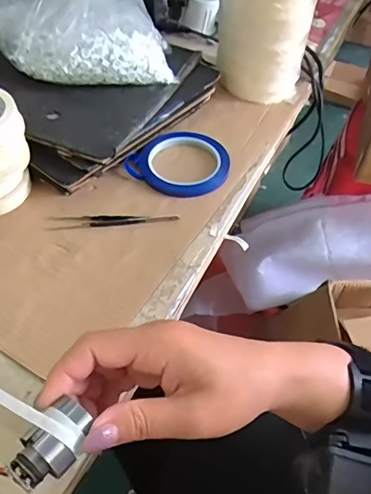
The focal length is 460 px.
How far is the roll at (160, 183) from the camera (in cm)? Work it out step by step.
Opposite edges: (124, 164), (230, 164)
True size across the view ≈ 12.1 cm
Apparent size = 230 − 124 = 106 px
Distance from the camera = focal length × true size / apparent size = 460 × 12.1 / 106 = 52.5 cm
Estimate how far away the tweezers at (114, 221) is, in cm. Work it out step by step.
Opposite edges: (50, 219), (178, 219)
True size across the view ≈ 13.2 cm
Apparent size = 178 − 50 = 128 px
Distance from the camera = focal length × true size / apparent size = 460 × 13.2 / 128 = 47.4 cm
